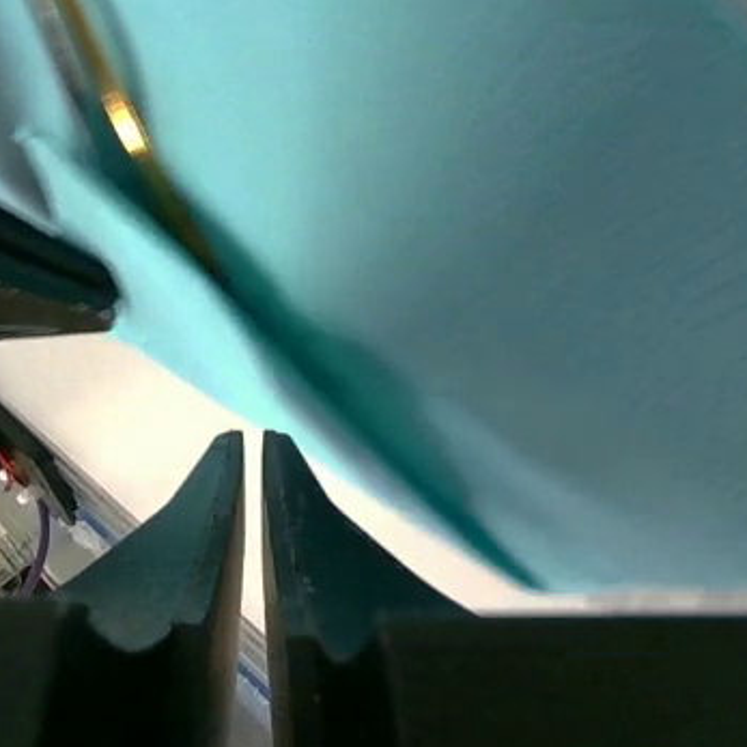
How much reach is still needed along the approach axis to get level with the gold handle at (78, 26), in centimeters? Approximately 6.1 centimeters.
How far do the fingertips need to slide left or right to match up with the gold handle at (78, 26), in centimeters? 3.1 centimeters left, roughly.
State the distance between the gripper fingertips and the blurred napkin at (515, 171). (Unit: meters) About 0.074 meters.
